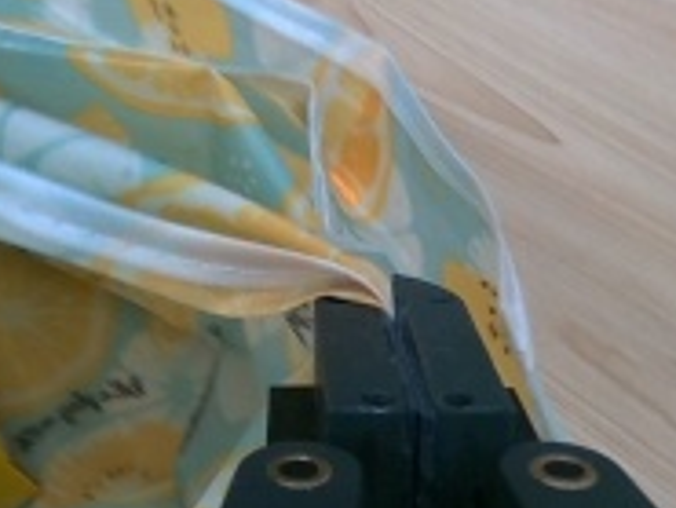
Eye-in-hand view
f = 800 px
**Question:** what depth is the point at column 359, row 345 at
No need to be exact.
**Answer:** 4 in

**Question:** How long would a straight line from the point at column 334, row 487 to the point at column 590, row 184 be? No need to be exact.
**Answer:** 7 in

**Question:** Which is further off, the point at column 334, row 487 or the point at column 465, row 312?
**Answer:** the point at column 465, row 312

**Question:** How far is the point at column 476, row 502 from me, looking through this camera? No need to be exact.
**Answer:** 3 in

